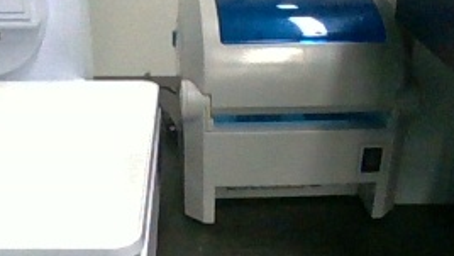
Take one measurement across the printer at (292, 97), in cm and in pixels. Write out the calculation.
Physical span ≈ 17.2 cm
Opposite edges: (180, 102), (411, 93)
Span in the image = sqrt((411 - 180)^2 + (102 - 93)^2) = 231 px
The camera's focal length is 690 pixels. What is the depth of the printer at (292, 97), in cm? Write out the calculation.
Distance = focal length * physical span / span in the image = 690 * 17.2 / 231 = 51.4 cm
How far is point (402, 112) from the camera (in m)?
0.520
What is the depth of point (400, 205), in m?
0.586
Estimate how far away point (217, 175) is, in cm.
54.0
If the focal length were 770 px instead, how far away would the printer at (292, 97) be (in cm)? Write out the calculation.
Distance = focal length * physical span / span in the image = 770 * 17.2 / 231 = 57.3 cm
